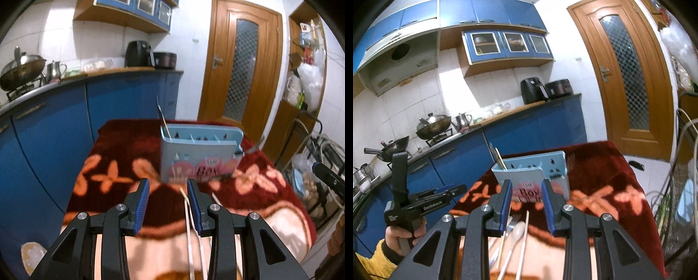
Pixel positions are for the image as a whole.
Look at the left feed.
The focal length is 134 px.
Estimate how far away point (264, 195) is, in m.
0.25
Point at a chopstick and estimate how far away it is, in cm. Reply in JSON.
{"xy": [166, 126], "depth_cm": 25.8}
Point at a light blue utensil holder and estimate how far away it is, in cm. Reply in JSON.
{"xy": [200, 155], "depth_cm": 24.4}
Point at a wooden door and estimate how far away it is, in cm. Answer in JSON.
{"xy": [239, 64], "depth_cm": 111.6}
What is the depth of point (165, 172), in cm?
26.9
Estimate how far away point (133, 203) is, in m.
0.08
